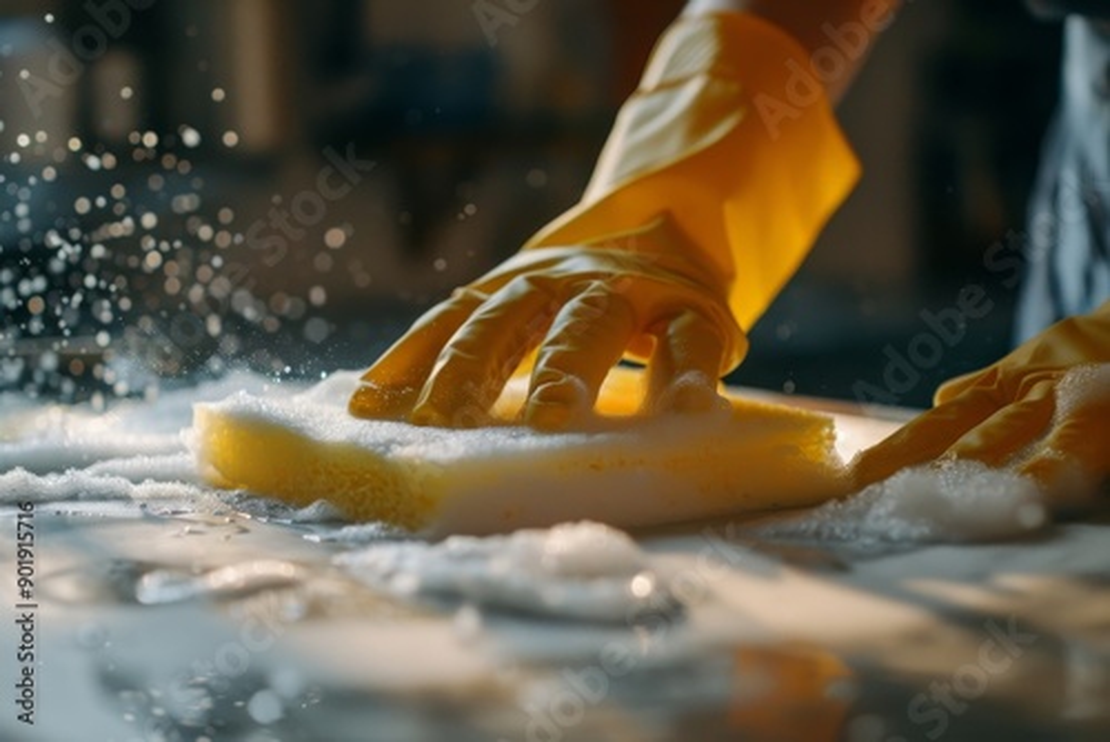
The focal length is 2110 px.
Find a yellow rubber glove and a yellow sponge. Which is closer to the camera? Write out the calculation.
Yellow rubber glove: pixel (644, 245), depth ≈ 70.0 cm
Yellow sponge: pixel (518, 460), depth ≈ 57.6 cm
Depths: 57.6 < 70.0
Answer: yellow sponge
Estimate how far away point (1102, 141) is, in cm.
83.7
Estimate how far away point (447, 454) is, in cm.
57.0
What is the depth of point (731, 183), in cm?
72.2
